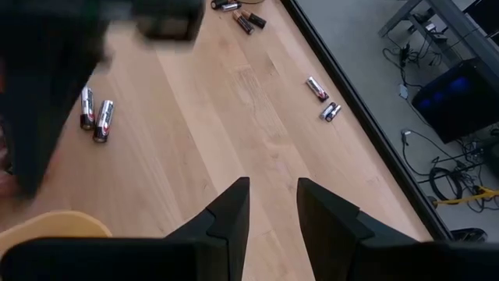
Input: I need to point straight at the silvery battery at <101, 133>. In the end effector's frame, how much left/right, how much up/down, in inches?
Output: left: 6.8 in, then down: 1.2 in
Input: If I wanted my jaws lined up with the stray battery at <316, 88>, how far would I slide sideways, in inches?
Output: right: 4.0 in
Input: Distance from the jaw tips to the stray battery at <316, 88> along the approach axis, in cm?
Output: 35.2 cm
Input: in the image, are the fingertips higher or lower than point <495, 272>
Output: higher
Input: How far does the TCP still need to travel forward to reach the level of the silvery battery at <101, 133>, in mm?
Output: 160 mm
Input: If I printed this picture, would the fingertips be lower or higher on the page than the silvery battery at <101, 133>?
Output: lower
